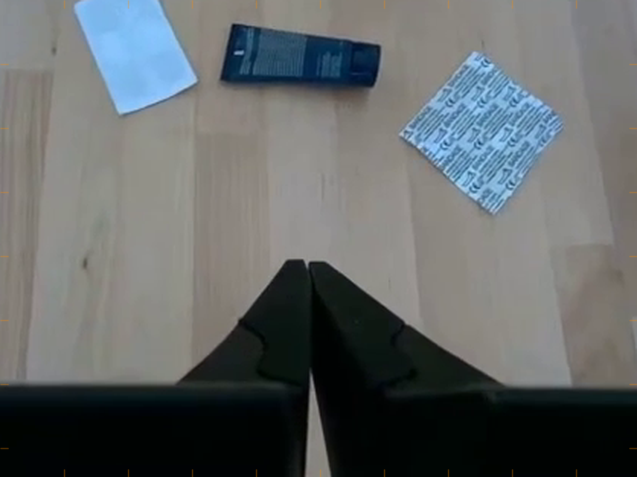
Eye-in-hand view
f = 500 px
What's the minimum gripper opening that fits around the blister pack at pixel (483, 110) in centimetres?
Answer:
8.1
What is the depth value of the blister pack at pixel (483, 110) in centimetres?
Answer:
34.5
